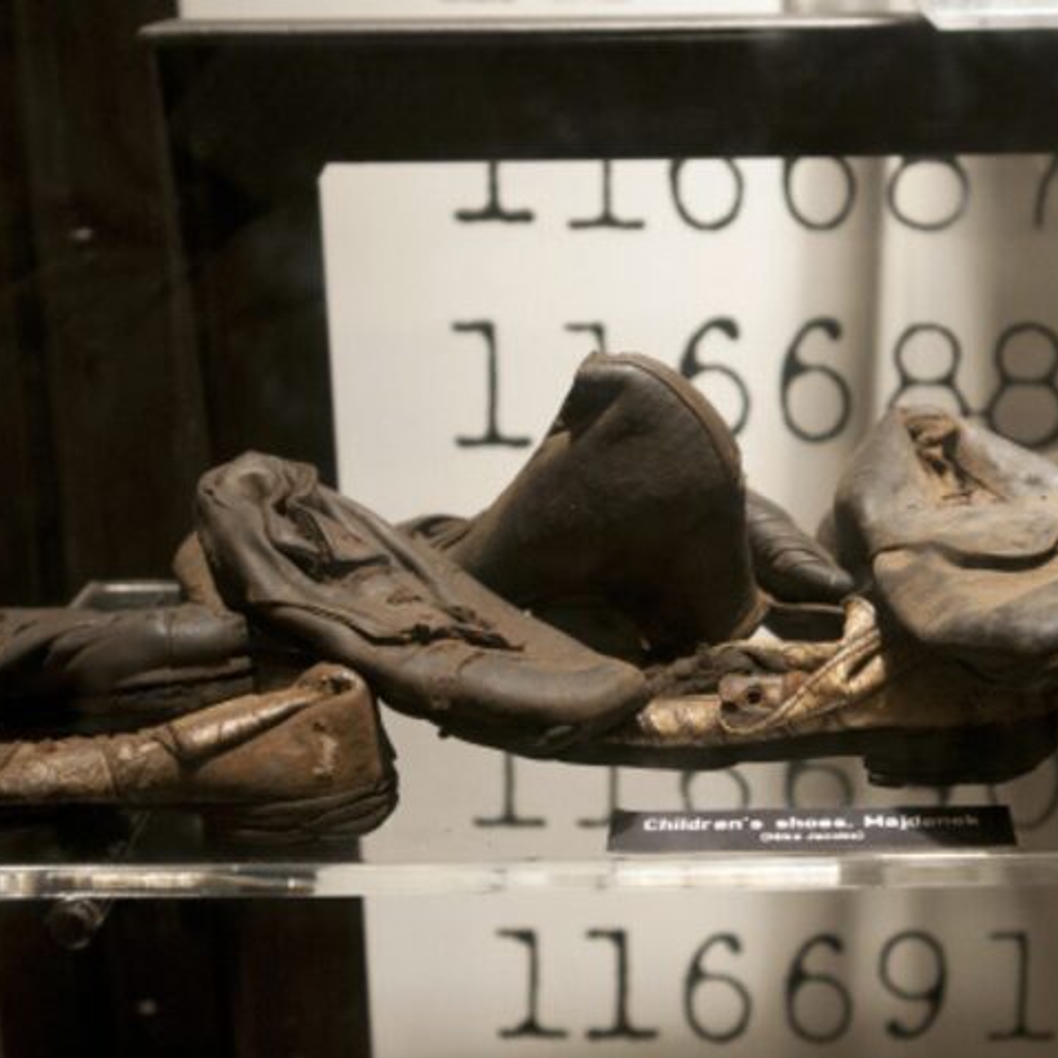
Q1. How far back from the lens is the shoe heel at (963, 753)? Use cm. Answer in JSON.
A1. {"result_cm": 120.1}

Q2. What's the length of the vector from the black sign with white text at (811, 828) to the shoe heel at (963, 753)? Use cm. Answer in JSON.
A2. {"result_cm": 7.2}

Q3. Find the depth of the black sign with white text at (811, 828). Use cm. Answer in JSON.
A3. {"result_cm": 115.8}

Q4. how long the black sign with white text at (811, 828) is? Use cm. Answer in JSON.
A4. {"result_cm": 13.1}

